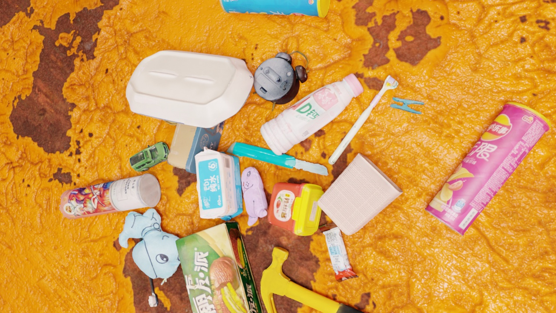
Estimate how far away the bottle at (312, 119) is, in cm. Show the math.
Edges: (266, 143), (359, 82)
True size ~ 20.5 cm
Apparent size = sqrt((359 - 266)**2 + (143 - 82)**2) = 111 px
Focal length ~ 400 px
Distance = focal length * true size / apparent size = 400 * 20.5 / 111 = 73.9 cm
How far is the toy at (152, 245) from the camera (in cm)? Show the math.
Edges: (127, 215), (175, 272)
True size ~ 15.4 cm
Apparent size = sqrt((175 - 127)**2 + (272 - 215)**2) = 75 px
Distance = focal length * true size / apparent size = 400 * 15.4 / 75 = 82.1 cm
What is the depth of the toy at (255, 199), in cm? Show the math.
Edges: (248, 167), (257, 220)
True size ~ 10.2 cm
Apparent size = sqrt((257 - 248)**2 + (220 - 167)**2) = 54 px
Distance = focal length * true size / apparent size = 400 * 10.2 / 54 = 75.6 cm
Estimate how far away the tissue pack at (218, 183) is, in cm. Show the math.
Edges: (207, 147), (211, 218)
True size ~ 13.7 cm
Apparent size = sqrt((211 - 207)**2 + (218 - 147)**2) = 71 px
Distance = focal length * true size / apparent size = 400 * 13.7 / 71 = 77.2 cm
